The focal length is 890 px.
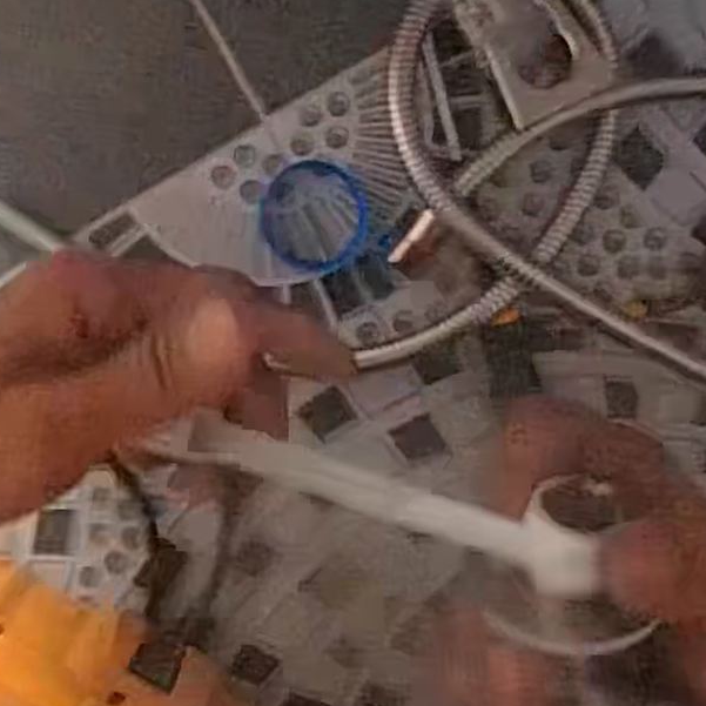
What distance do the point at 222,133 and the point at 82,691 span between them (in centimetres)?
24.4

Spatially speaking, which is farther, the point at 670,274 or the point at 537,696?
the point at 670,274

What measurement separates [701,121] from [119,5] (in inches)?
10.62

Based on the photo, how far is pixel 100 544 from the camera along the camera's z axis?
16.76 inches

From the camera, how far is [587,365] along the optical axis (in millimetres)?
429

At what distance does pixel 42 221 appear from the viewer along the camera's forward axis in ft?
1.288

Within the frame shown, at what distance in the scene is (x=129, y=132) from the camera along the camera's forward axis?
1.289 ft

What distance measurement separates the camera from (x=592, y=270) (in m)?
0.419

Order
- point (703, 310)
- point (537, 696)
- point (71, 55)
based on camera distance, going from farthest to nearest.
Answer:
point (703, 310) → point (71, 55) → point (537, 696)

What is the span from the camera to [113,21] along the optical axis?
0.384 meters

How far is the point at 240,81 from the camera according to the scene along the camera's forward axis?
0.389 m

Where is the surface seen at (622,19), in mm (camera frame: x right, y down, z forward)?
(120, -150, 394)

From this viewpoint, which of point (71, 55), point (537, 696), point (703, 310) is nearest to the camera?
point (537, 696)

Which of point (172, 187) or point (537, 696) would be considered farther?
point (172, 187)

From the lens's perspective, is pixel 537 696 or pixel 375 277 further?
pixel 375 277

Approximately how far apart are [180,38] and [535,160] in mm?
170

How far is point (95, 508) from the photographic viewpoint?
42.5cm

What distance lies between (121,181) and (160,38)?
67 millimetres

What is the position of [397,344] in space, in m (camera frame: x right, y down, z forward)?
(0.020, -0.005, 0.415)

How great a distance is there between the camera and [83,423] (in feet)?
0.701

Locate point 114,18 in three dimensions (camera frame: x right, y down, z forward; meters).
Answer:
(-0.108, -0.152, 0.383)

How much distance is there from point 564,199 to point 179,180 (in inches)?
6.85

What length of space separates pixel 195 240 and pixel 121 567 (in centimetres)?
16.0
